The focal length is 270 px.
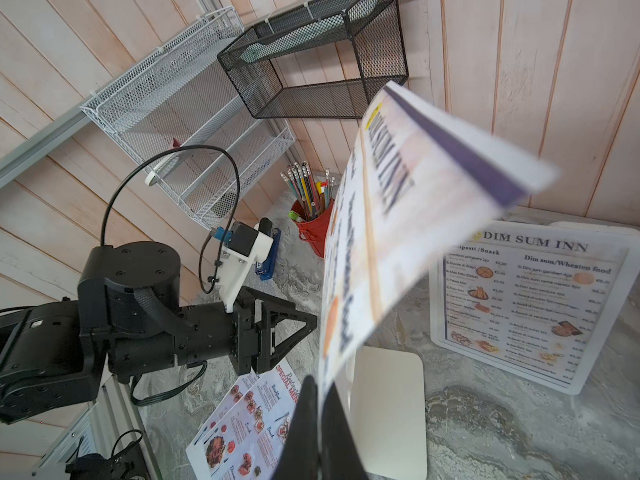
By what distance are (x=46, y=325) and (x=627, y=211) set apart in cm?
74.0

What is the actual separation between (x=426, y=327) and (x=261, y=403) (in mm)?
319

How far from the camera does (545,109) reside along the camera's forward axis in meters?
0.392

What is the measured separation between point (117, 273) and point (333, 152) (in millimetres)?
643

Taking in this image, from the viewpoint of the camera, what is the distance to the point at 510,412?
1.128ft

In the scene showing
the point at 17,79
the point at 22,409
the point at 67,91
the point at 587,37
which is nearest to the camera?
the point at 22,409

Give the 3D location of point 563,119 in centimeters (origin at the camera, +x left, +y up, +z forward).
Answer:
(-35.4, 16.4, 38.6)

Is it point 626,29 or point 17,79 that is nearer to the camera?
point 626,29

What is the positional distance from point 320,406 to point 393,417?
0.386 meters

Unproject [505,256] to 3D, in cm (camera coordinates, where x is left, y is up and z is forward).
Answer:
(-20.2, -1.6, 29.2)

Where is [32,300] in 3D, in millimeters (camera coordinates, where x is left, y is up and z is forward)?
(590, -115, 550)

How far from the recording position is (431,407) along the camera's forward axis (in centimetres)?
38.0

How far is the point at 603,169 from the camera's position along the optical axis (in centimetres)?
39.7

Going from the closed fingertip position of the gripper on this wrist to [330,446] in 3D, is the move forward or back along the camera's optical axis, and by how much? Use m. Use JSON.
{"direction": "back", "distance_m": 0.032}

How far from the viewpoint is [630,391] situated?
312 millimetres

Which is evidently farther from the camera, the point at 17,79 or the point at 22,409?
the point at 17,79

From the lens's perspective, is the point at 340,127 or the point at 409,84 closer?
the point at 409,84

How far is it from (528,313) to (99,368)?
1.440ft

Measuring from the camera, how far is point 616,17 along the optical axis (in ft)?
0.966

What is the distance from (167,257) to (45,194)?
19.81 inches

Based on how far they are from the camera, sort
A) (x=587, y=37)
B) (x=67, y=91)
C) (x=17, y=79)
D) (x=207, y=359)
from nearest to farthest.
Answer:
(x=207, y=359) < (x=587, y=37) < (x=17, y=79) < (x=67, y=91)

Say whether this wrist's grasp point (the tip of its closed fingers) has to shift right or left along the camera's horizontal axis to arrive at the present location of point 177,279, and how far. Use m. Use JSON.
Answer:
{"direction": "left", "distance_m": 0.126}

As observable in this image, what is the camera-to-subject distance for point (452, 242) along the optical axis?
0.056 m

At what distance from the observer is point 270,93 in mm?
640

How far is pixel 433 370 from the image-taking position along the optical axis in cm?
40.5

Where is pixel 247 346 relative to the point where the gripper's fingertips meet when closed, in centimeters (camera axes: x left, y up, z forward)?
(7.5, -5.2, 18.1)

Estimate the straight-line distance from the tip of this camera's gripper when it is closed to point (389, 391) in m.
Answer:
0.373
